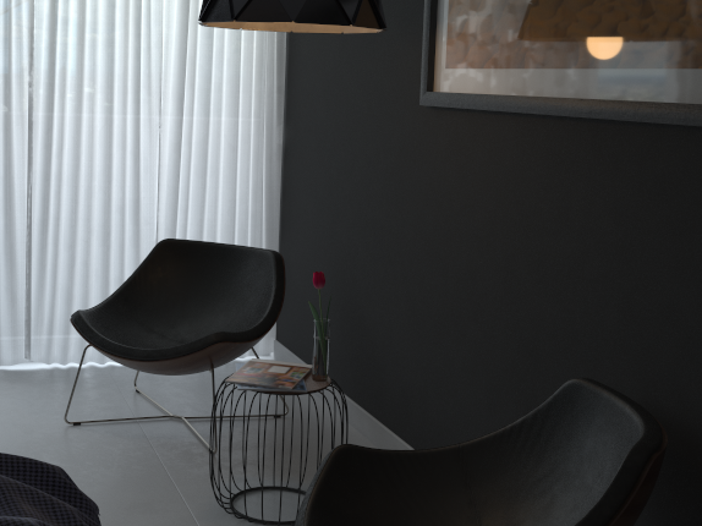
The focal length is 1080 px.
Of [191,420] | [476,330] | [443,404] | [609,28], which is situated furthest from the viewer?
[191,420]

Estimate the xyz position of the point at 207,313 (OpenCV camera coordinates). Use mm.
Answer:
(-616, 217, 4614)

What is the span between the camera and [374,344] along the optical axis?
14.1 feet

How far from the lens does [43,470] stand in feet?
7.12

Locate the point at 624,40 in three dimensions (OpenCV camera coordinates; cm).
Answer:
(69, -56, 275)

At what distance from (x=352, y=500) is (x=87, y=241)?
8.84 ft

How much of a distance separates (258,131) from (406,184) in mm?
1472

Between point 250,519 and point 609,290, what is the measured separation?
1392 mm

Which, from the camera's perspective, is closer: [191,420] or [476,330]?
[476,330]

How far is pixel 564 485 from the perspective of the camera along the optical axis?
270 cm

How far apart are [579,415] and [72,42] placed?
3.17m

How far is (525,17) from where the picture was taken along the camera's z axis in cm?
318

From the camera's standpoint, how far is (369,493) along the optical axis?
9.19ft

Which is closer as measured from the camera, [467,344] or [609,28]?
[609,28]

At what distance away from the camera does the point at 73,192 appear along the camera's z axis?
4.97m

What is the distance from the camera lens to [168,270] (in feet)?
15.4

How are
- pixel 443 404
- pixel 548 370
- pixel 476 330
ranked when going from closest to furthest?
pixel 548 370 → pixel 476 330 → pixel 443 404

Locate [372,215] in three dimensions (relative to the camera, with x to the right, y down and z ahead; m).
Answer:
(0.08, -0.19, 4.30)

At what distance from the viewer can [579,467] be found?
8.82 feet

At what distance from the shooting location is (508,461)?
9.32 feet

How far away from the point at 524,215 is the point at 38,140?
104 inches

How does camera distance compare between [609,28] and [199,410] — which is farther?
[199,410]

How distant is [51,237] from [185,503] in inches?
74.5
